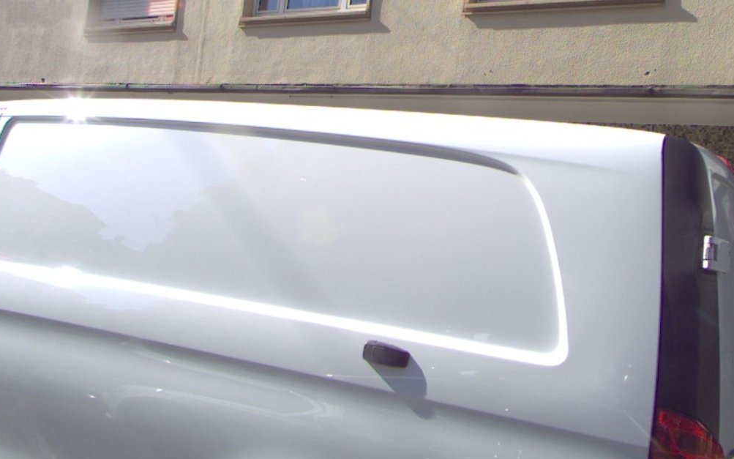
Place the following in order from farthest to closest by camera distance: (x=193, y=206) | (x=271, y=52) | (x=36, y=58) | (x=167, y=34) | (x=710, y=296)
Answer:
(x=36, y=58), (x=167, y=34), (x=271, y=52), (x=193, y=206), (x=710, y=296)

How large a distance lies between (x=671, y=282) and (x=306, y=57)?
8955 mm

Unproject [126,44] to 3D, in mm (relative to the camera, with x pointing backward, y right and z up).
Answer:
(-12120, -3935, 2923)

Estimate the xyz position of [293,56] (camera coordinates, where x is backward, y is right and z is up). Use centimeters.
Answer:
(-1014, -101, 232)

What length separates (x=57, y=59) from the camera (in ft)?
43.3

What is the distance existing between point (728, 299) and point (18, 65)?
14.6 metres

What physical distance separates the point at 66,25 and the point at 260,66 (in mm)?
4828

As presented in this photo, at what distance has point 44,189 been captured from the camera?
2726mm

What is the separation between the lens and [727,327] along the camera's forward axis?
5.00 feet

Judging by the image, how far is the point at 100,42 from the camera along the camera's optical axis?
12.5 m

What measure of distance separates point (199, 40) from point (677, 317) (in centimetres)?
1067

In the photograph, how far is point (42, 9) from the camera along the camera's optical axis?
13.6 m

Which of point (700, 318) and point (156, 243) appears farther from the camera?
point (156, 243)

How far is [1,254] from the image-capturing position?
2.75m

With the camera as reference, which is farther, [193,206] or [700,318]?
[193,206]

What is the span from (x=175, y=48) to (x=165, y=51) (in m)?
0.20

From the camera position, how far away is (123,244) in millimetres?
2425

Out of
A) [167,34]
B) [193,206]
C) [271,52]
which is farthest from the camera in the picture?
[167,34]

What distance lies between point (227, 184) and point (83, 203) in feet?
2.06

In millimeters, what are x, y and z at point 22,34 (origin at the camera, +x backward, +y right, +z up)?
(-13843, -6401, 3484)

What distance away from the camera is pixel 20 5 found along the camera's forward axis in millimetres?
13970

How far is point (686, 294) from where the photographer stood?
1.51 meters

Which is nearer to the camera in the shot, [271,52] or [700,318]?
[700,318]
